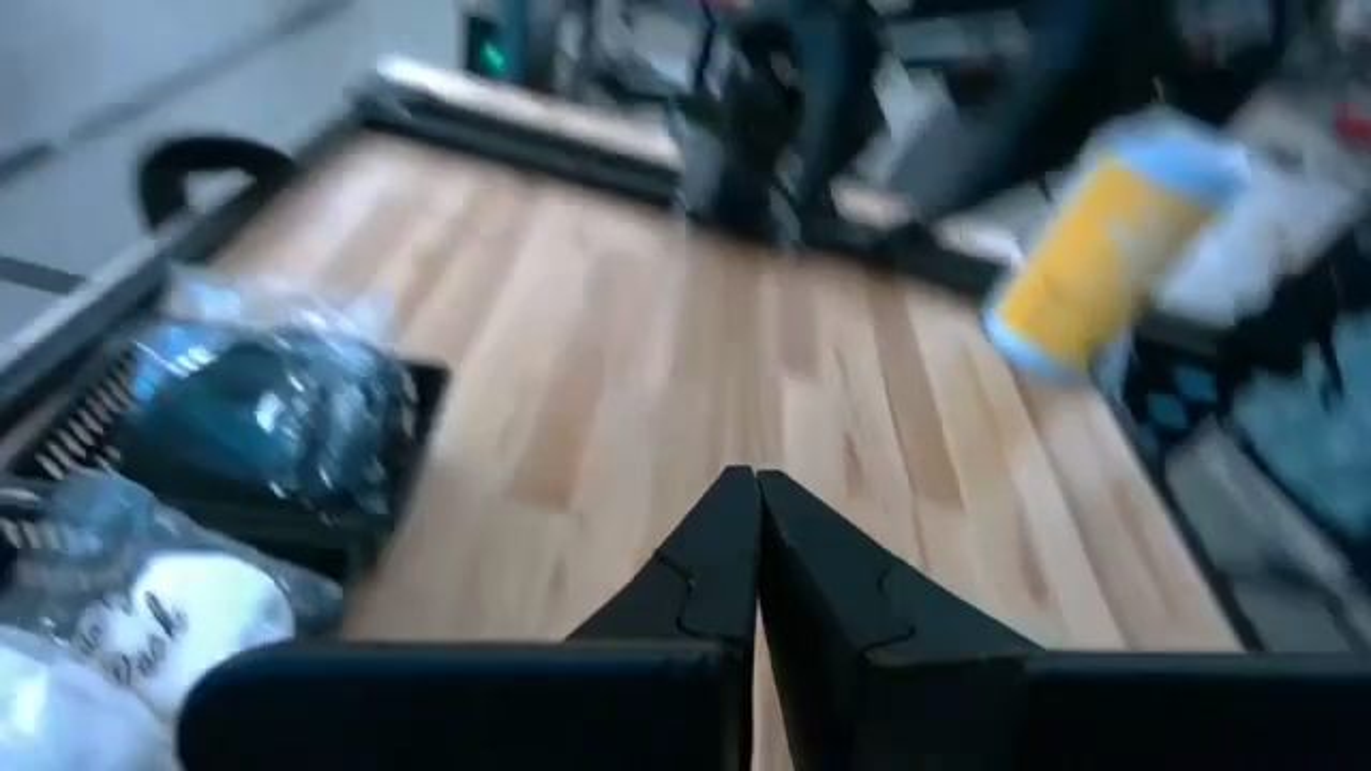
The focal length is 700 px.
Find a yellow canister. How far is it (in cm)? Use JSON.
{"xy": [1164, 180], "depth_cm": 53.6}
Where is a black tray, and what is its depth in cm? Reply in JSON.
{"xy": [335, 545], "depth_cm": 29.1}
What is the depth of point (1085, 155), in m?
0.231
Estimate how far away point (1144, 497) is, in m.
0.557
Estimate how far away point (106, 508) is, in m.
0.272
